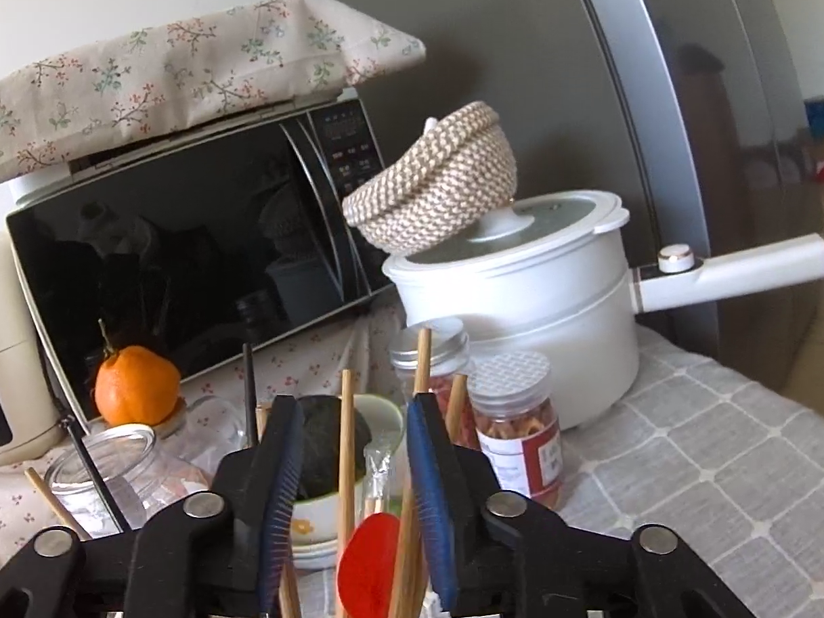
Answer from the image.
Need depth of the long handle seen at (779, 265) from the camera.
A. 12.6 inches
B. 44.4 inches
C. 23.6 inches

A.

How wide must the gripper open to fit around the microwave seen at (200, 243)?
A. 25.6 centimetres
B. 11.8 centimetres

A.

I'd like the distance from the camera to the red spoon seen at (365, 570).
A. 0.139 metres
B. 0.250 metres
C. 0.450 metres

A.

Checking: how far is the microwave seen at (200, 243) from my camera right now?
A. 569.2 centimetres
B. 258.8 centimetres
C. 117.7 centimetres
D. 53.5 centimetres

D.

